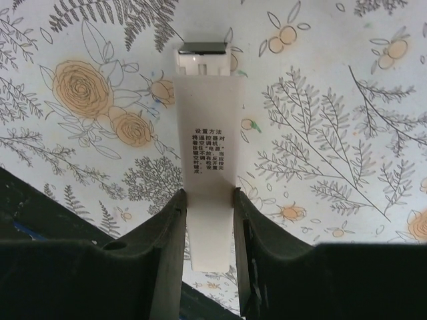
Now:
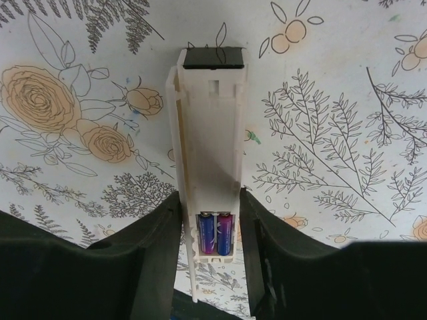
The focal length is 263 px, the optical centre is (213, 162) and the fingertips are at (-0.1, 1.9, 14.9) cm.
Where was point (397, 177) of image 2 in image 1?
[386, 168]
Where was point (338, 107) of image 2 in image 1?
[327, 100]
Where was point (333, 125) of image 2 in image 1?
[324, 117]
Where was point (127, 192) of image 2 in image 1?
[145, 175]
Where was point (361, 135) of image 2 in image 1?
[350, 127]
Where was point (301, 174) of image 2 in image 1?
[298, 163]
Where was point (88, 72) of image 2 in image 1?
[122, 66]
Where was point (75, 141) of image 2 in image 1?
[106, 126]
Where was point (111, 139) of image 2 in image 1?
[135, 124]
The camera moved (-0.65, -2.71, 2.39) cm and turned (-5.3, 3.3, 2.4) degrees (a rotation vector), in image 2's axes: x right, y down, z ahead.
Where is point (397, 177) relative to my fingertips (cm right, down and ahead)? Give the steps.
Match in image 1: (386, 168)
Lens distortion: small
Corrected for the turn = (386, 168) rotated by (5.3, -3.3, -2.4) degrees = (365, 137)
Shift in y = 137 - 177 = -40 px
Pixels from centre = 137 - 162 = -25 px
Depth = (focal length * move down - pixels from centre * move ahead) / shift = (263 * (-2.71) - (-25) * 2.39) / (-40) = (-712.73 - (-59.75)) / (-40) = -652.98 / (-40) = 16.3 cm
Right of the camera = (x - centre x) * depth / focal length = (397 - 213) * 16.3 / 263 = 11.4 cm
Down from the camera = (y - centre y) * depth / focal length = (177 - 162) * 16.3 / 263 = 0.9 cm
Offset = (right, down, depth) - fingertips = (11.4, 0.9, 16.3) - (-0.1, 1.9, 14.9) = (11.5, -1.0, 1.4) cm
Is that point where the fingertips would close? no
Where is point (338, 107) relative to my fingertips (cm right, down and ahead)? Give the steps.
Match in image 1: (327, 100)
Lens distortion: small
Corrected for the turn = (327, 100) rotated by (5.3, -3.3, -2.4) degrees = (309, 71)
Shift in y = 71 - 107 = -36 px
Pixels from centre = 71 - 162 = -91 px
Depth = (focal length * move down - pixels from centre * move ahead) / shift = (263 * (-2.71) - (-91) * 2.39) / (-36) = (-712.73 - (-217.49)) / (-36) = -495.24 / (-36) = 13.8 cm
Right of the camera = (x - centre x) * depth / focal length = (338 - 213) * 13.8 / 263 = 6.6 cm
Down from the camera = (y - centre y) * depth / focal length = (107 - 162) * 13.8 / 263 = -2.9 cm
Offset = (right, down, depth) - fingertips = (6.6, -2.9, 13.8) - (-0.1, 1.9, 14.9) = (6.7, -4.8, -1.1) cm
Is that point where the fingertips would close? no
